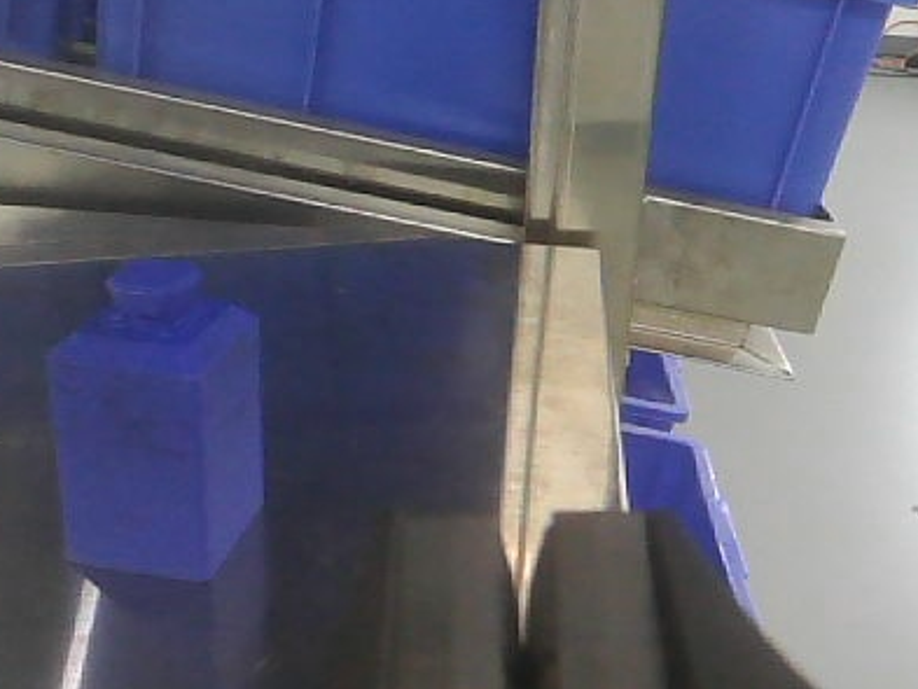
> From the camera's perspective, is 'to the left of the smooth blue plastic block seen at (155, 381)' a wrong description of where the glossy blue plastic block seen at (669, 468) is?
Yes
> Is the claim 'the glossy blue plastic block seen at (669, 468) is nearer the camera than the smooth blue plastic block seen at (155, 381)' false?
Yes
> If the smooth blue plastic block seen at (155, 381) were moved to exactly where the glossy blue plastic block seen at (669, 468) is, would it look bigger in the photo?
No
> Sliding the glossy blue plastic block seen at (669, 468) toward the smooth blue plastic block seen at (155, 381)? Push it left or right, as the camera sees it?
Left
